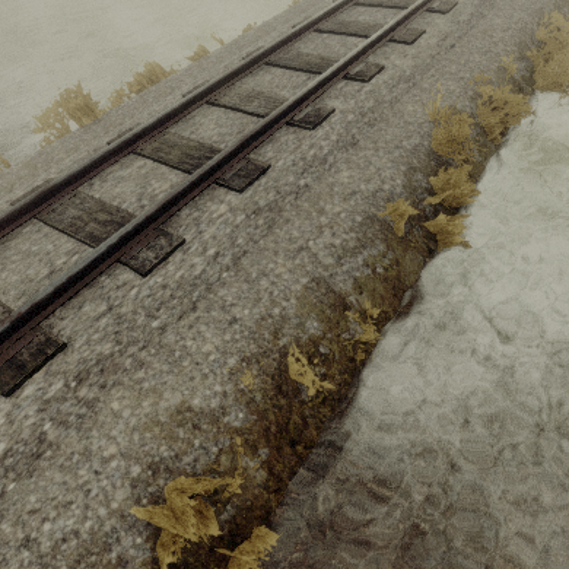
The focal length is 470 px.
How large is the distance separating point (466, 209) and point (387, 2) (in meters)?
5.42

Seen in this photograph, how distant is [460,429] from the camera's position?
3.96m

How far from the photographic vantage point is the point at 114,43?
40.3ft

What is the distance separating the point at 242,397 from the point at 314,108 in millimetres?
4038

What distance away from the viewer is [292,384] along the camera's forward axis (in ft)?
13.5

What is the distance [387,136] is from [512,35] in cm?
359

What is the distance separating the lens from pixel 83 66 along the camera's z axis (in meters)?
11.4

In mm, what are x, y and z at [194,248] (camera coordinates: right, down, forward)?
(-883, -390, 4912)

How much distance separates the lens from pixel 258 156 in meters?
5.77

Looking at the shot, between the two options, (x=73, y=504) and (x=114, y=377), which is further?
(x=114, y=377)

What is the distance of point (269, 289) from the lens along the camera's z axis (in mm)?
4520

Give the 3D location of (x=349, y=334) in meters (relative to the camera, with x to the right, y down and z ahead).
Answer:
(0.63, 0.46, 4.44)

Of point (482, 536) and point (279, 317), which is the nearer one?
point (482, 536)

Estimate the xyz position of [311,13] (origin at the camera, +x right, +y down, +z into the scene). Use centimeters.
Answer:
(54, -542, 878)

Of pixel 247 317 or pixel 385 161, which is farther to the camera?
pixel 385 161

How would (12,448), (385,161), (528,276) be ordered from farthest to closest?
(385,161), (528,276), (12,448)

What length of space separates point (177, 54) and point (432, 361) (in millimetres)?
9990

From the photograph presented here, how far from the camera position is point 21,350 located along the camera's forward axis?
4424 mm

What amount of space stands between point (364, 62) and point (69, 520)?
6558 mm

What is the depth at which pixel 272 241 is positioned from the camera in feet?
16.2

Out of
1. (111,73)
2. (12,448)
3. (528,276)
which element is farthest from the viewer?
(111,73)

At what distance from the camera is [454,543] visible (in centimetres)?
345

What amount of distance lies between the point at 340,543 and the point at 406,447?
0.86 m
